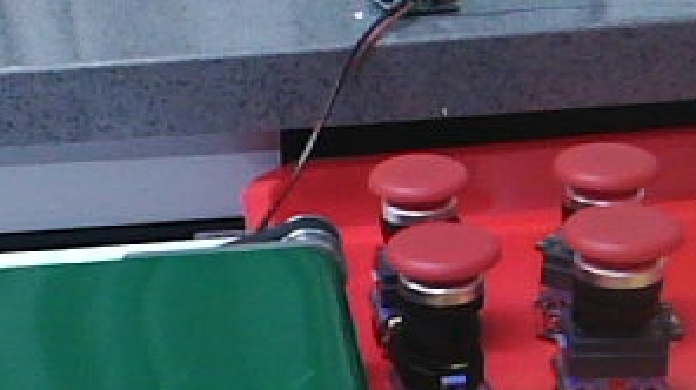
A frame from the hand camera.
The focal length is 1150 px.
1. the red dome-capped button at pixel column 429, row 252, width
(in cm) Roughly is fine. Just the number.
4
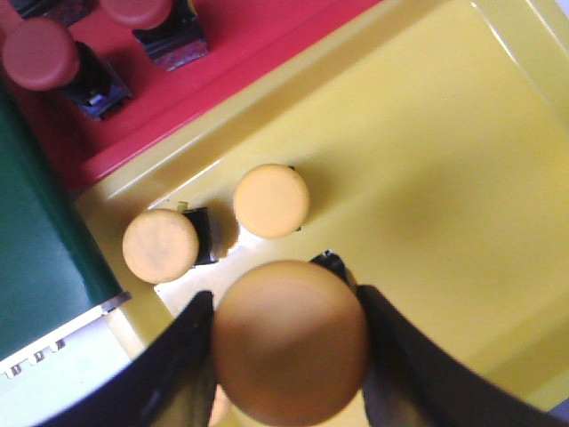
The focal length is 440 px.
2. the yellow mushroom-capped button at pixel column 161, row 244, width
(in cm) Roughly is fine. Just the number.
4
